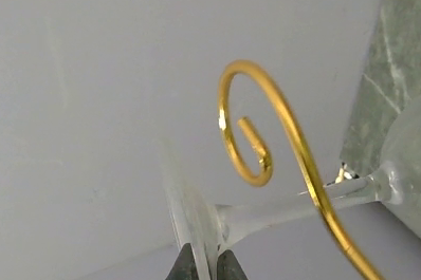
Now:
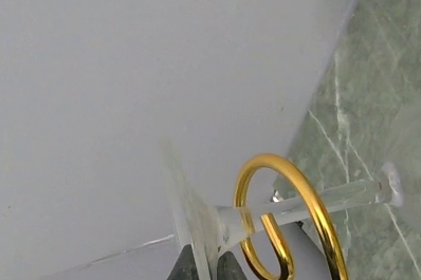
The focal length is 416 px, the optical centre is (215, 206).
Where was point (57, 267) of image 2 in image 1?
[142, 248]
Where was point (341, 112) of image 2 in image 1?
[394, 68]
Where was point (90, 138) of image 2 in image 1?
[155, 122]
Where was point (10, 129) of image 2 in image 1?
[87, 119]
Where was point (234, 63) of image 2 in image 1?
[277, 36]
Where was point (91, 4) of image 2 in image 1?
out of view
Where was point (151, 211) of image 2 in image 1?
[221, 190]
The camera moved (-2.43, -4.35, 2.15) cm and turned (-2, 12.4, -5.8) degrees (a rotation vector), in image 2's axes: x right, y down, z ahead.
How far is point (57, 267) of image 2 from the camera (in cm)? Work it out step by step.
Same point in image 1: (142, 248)
Lens distortion: small
Without the rotation = (142, 248) rotated by (2, -12.4, 5.8) degrees = (41, 223)
Disparity in y = 223 − 267 = -44 px
Pixels from centre = 223 − 206 = 17 px
Depth = (focal length × move down − pixels from centre × move ahead) ÷ disparity = (416 × (-4.35) − 17 × 2.15) ÷ (-44) = (-1809.6 − 36.55) ÷ (-44) = -1846.15 ÷ (-44) = 42.0 cm
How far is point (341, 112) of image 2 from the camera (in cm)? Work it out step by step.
Same point in image 1: (394, 68)
Lens distortion: small
Without the rotation = (394, 68) rotated by (2, -12.4, 5.8) degrees = (309, 75)
Disparity in y = 75 − 112 = -37 px
Pixels from centre = 75 − 206 = -131 px
Depth = (focal length × move down − pixels from centre × move ahead) ÷ disparity = (416 × (-4.35) − (-131) × 2.15) ÷ (-37) = (-1809.6 − (-281.65)) ÷ (-37) = -1527.95 ÷ (-37) = 41.3 cm
